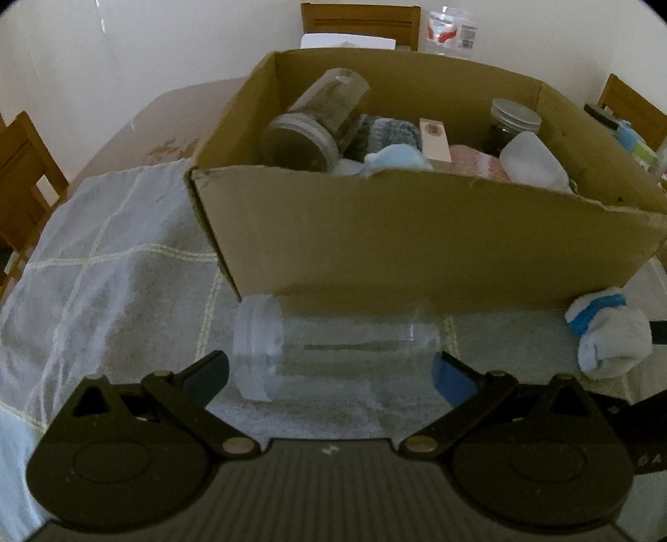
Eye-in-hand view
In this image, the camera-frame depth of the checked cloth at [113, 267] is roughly 21.0cm.
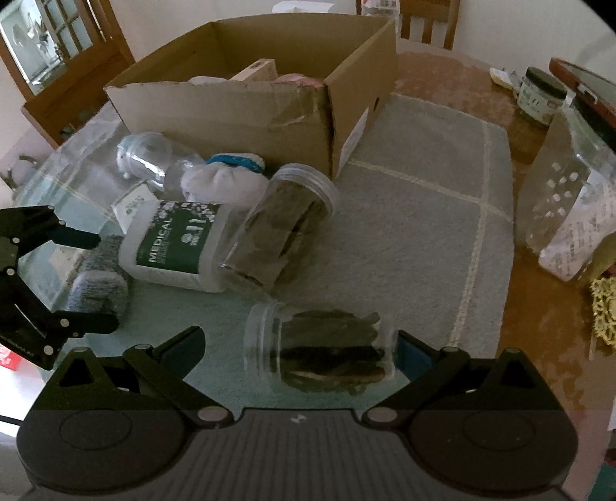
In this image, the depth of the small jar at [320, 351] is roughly 11.2cm.
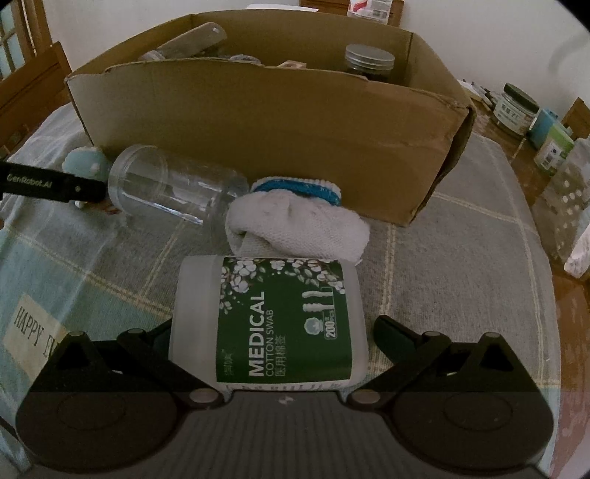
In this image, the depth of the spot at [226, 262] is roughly 12.3cm.
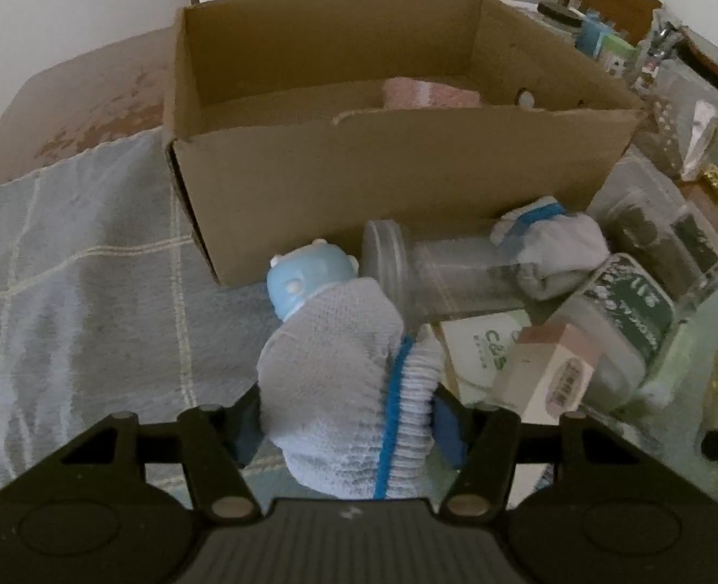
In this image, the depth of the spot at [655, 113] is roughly 32.9cm.
